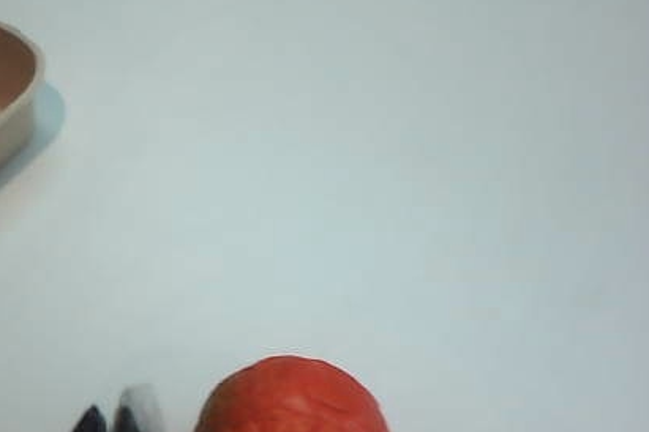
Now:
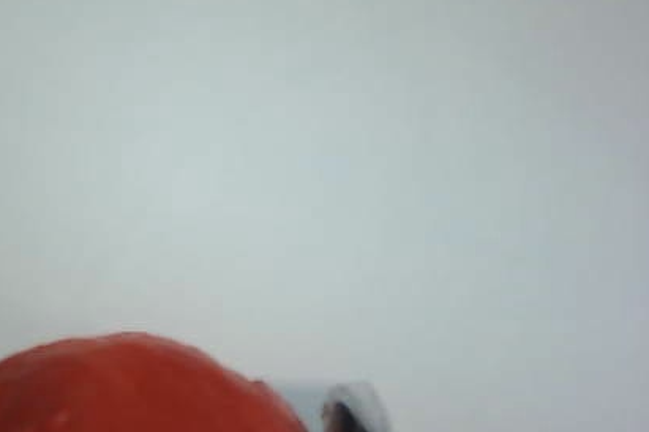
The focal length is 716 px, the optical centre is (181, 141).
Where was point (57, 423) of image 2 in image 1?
[264, 372]
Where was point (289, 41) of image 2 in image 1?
[354, 222]
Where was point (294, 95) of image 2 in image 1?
[355, 252]
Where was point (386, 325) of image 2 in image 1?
[399, 376]
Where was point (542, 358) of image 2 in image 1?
[479, 397]
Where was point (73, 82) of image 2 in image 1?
[235, 239]
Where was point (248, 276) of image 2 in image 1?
[329, 347]
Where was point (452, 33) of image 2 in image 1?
[445, 222]
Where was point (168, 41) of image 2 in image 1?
[286, 218]
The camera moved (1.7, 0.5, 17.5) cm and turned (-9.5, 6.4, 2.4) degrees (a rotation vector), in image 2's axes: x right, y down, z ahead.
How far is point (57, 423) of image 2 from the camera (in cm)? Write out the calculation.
In image 1: (264, 372)
Lens distortion: small
Corrected for the turn = (264, 372) rotated by (9.5, -6.4, -2.4) degrees = (189, 243)
Shift in y = 243 - 423 = -180 px
Pixels from centre = 243 - 141 = 102 px
Depth = (focal length × move down - pixels from centre × move ahead) / shift = (716 × 0.5 - 102 × 17.5) / (-180) = (358 - 1785) / (-180) = -1427 / (-180) = 7.9 cm
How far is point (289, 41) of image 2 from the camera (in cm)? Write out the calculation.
In image 1: (354, 222)
Lens distortion: small
Corrected for the turn = (354, 222) rotated by (9.5, -6.4, -2.4) degrees = (271, 97)
Shift in y = 97 - 41 = 56 px
Pixels from centre = 97 - 141 = -44 px
Depth = (focal length × move down - pixels from centre × move ahead) / shift = (716 × 0.5 - (-44) × 17.5) / 56 = (358 - (-770)) / 56 = 1128 / 56 = 20.1 cm
